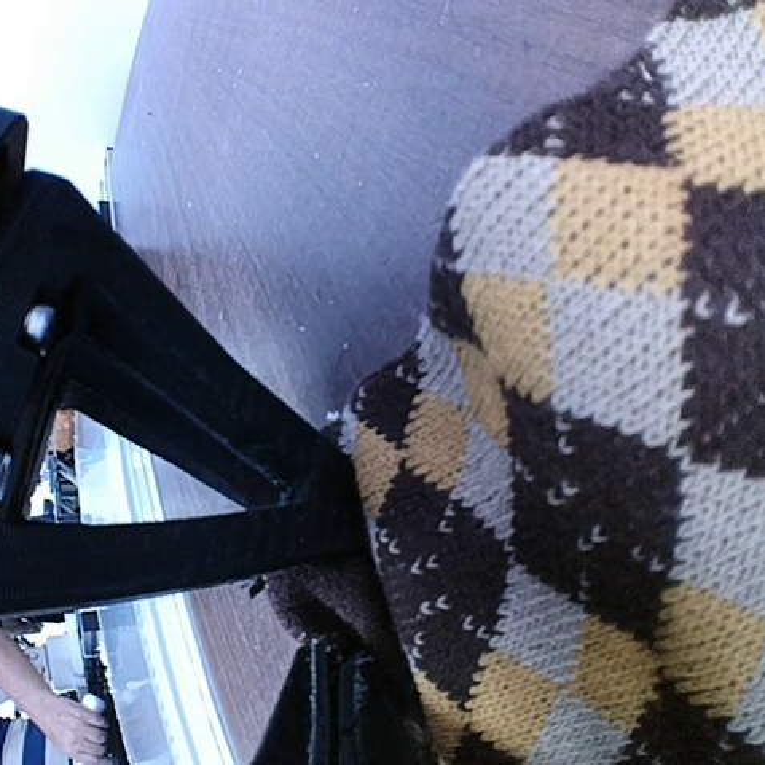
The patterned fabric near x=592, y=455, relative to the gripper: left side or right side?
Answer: Right
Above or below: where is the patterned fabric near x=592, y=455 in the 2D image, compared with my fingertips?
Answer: Above
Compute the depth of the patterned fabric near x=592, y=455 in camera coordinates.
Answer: 0.046 metres
